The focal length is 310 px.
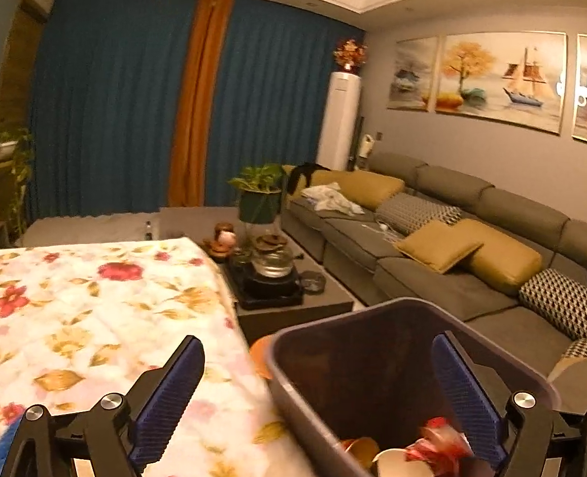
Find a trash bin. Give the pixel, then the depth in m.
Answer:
[307, 334], 0.266 m

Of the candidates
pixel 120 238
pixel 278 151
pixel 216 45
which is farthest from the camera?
pixel 278 151

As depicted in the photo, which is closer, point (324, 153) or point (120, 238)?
point (120, 238)

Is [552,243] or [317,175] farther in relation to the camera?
[317,175]

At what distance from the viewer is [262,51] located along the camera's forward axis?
9.403 ft

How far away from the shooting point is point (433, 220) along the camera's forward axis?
181.7 cm

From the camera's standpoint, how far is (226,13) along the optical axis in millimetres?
2560

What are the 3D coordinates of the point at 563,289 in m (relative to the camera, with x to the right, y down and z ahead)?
(1.312, 0.230, 1.061)

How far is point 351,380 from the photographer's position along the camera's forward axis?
1.037 feet

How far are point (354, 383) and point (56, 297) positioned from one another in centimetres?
40.3

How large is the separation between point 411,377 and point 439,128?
257.1 centimetres

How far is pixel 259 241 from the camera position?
104.4cm

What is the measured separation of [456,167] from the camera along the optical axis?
222.5cm

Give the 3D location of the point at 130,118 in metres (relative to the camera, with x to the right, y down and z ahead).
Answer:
(-1.627, -1.192, 2.597)

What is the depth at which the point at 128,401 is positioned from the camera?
0.07 metres

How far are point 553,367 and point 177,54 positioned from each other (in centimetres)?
362.4

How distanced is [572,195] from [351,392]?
200.5 centimetres

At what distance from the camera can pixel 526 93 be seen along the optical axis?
1.54 metres

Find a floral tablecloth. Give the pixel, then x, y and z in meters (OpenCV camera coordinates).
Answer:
(69, 318), at (-0.273, 0.091, 0.291)
